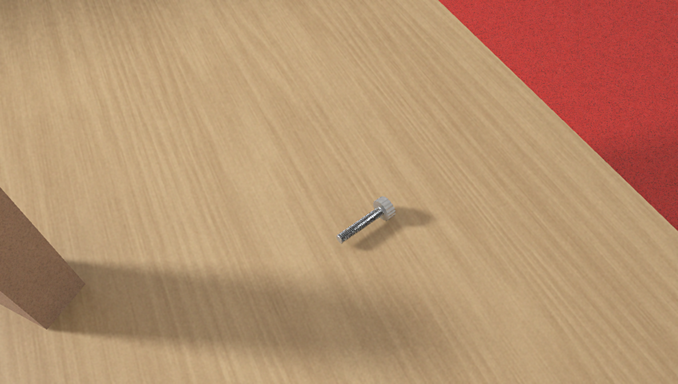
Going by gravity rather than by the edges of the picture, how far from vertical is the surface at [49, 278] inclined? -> 0 degrees
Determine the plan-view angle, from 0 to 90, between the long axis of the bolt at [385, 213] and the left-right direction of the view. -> 38 degrees
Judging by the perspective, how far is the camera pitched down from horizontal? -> 53 degrees
